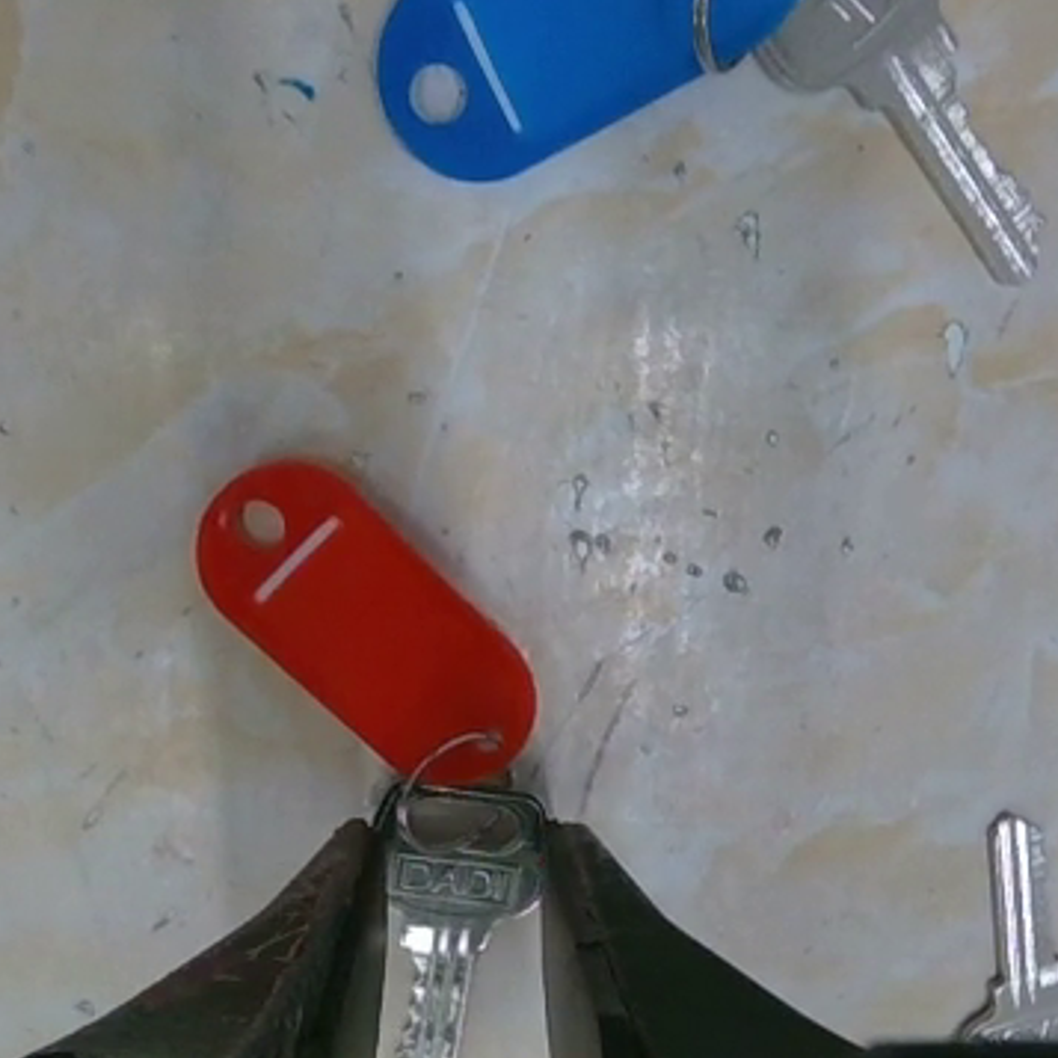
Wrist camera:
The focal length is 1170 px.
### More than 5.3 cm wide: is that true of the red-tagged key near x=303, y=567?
nope

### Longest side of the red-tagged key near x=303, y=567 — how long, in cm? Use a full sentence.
From one end to the other, the red-tagged key near x=303, y=567 is roughly 4.8 cm.

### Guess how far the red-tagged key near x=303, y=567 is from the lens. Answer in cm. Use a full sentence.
The distance between the lens and the red-tagged key near x=303, y=567 is 13.9 cm.

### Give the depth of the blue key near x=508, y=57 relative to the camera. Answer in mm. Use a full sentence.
The blue key near x=508, y=57 appears at a camera distance of 122 mm.

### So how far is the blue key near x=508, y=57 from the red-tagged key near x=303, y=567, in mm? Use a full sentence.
The distance from the blue key near x=508, y=57 to the red-tagged key near x=303, y=567 is 60 mm.

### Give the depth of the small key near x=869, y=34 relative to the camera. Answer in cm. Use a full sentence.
The estimated depth of the small key near x=869, y=34 from the camera is 12.9 cm.

